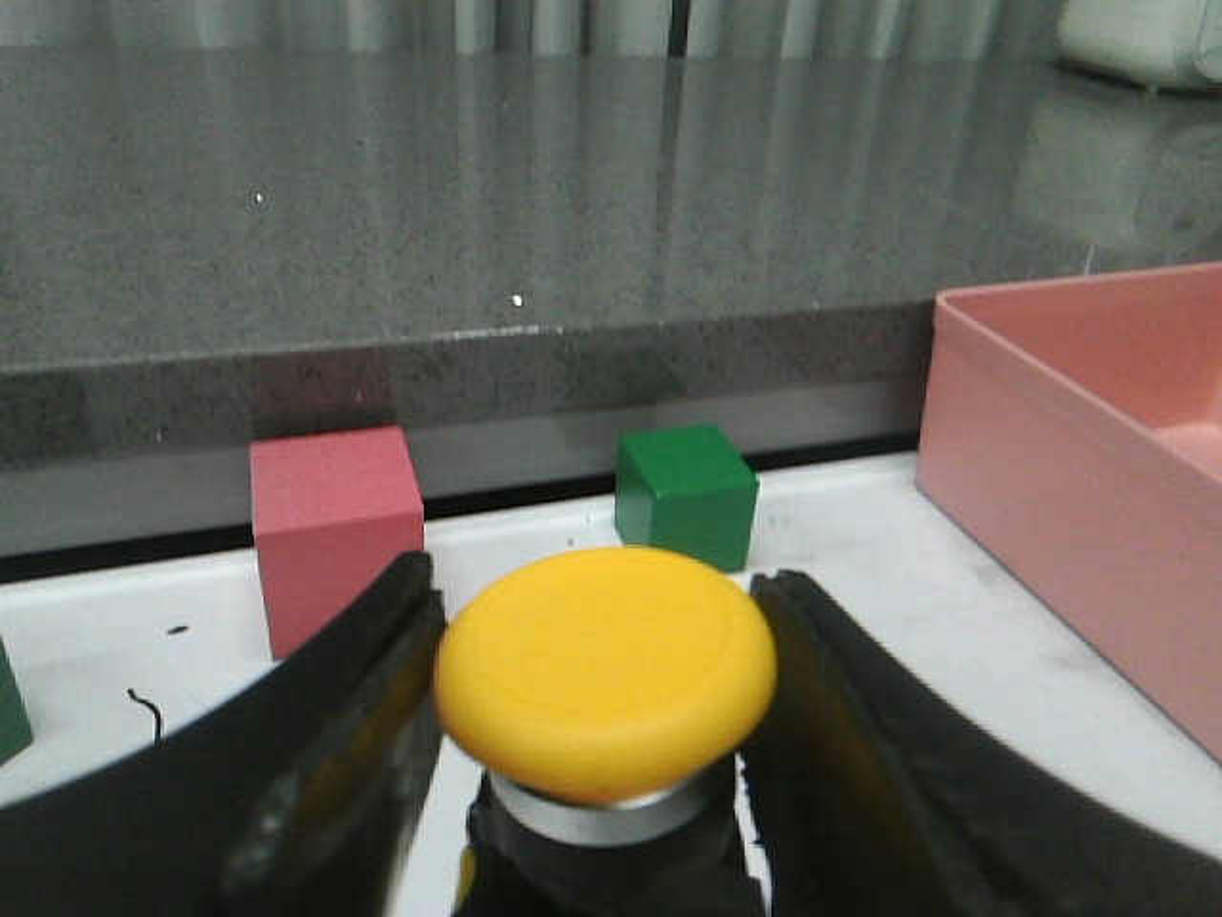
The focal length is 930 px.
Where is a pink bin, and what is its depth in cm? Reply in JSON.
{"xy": [1072, 434], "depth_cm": 38.3}
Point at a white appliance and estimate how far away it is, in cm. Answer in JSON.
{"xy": [1156, 42], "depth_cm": 97.5}
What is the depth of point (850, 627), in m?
0.10
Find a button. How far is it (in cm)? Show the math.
Location: (608, 669)
Edge pixels: (444, 720), (767, 628)
Size in the image = √((767 − 444)² + (720 − 628)²) = 336 px
Real size ≈ 3.7 cm
Distance = focal length × real size ÷ size in the image = 930 × 3.7 ÷ 336 = 10.2 cm
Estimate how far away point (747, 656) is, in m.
0.10
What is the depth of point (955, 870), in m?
0.07
